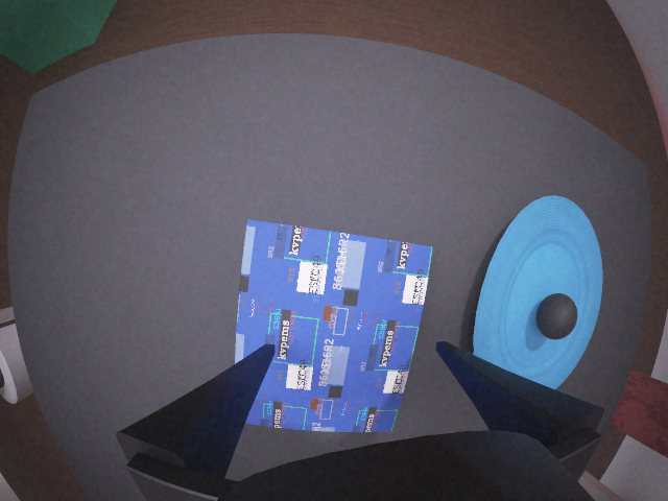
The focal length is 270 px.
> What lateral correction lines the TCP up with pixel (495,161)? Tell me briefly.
Just about 11.4 cm right.
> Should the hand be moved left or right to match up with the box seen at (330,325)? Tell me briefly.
I'm going with left.
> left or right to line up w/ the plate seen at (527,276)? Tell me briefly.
Right.
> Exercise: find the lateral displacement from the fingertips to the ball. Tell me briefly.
Approximately 15.9 cm right.
